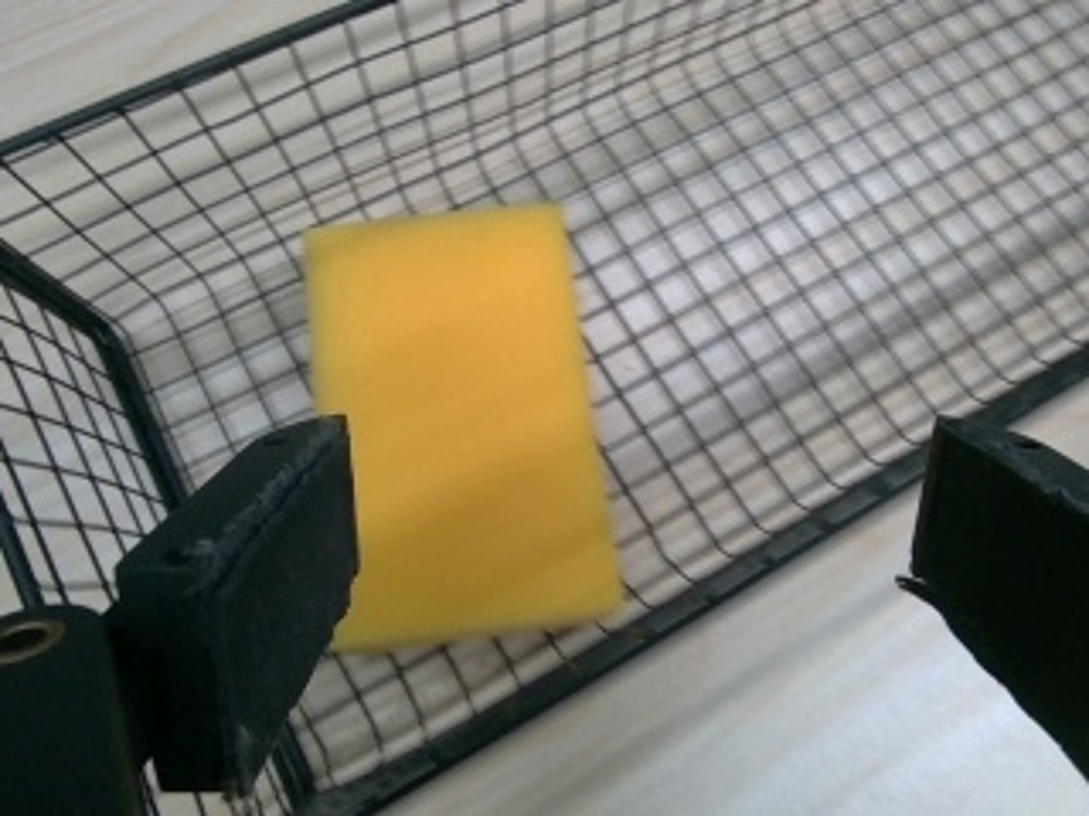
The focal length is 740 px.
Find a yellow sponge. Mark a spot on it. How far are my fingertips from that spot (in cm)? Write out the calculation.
Where the fingertips would meet: at (634, 457), depth ≈ 11.4 cm
Yellow sponge: at (447, 368), depth ≈ 18.4 cm
Forward = object depth - fingertip depth = 18.4 - 11.4 = 7.0 cm
Right of the fingertips ≈ -4.1 cm
Down from the fingertips ≈ -1.7 cm
Distance = sqrt(forward^2 + right^2 + down^2) = sqrt(7.0^2 + (-4.1)^2 + (-1.7)^2) = 8.3 cm
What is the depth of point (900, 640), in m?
0.203
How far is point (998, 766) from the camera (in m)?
0.196
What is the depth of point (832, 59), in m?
0.253
